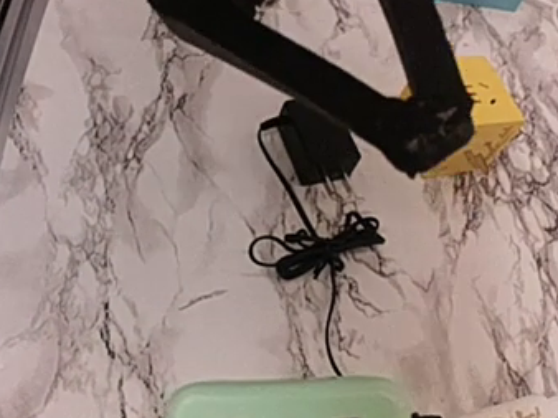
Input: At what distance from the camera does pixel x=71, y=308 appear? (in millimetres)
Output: Close to 276 millimetres.
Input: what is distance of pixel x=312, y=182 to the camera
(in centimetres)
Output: It's about 35.1 centimetres away.
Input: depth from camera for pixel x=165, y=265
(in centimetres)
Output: Close to 30.2 centimetres.
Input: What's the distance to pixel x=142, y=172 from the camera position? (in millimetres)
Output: Close to 327 millimetres.
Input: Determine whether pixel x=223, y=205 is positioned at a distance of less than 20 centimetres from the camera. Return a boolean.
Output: False
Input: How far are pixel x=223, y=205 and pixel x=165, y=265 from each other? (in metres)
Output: Roughly 0.051 metres.
